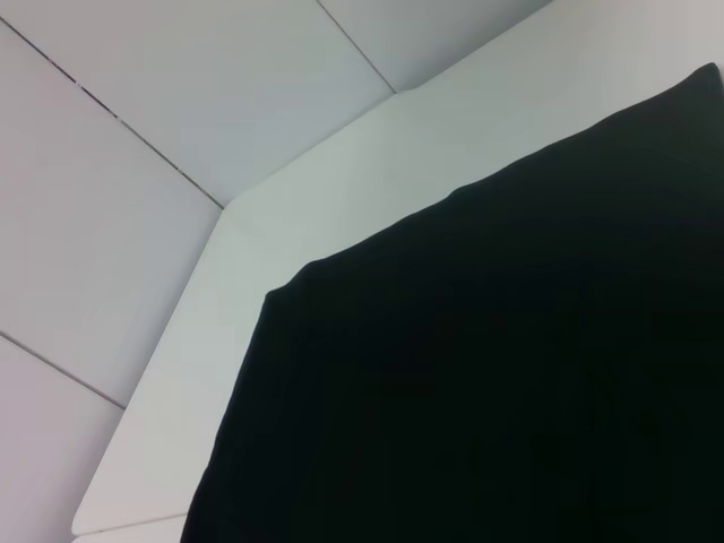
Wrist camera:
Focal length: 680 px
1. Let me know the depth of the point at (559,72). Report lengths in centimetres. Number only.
68.6
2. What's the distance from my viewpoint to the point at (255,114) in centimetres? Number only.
103.0
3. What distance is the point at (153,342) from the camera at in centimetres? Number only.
104.9
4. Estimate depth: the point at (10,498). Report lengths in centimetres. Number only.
82.8
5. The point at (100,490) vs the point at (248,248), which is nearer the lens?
point at (100,490)
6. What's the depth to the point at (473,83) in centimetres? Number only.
80.8
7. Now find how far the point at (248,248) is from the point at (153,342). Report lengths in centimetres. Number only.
20.9
